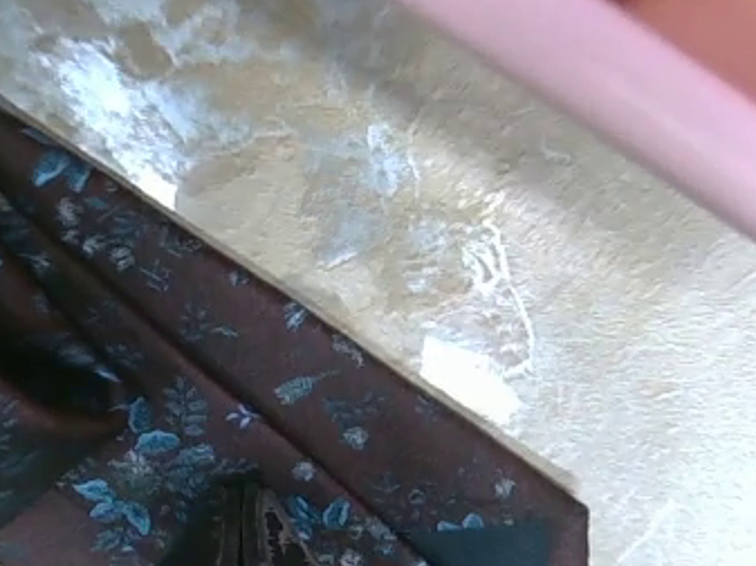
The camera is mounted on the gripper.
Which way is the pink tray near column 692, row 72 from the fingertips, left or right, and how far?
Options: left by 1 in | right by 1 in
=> right by 1 in
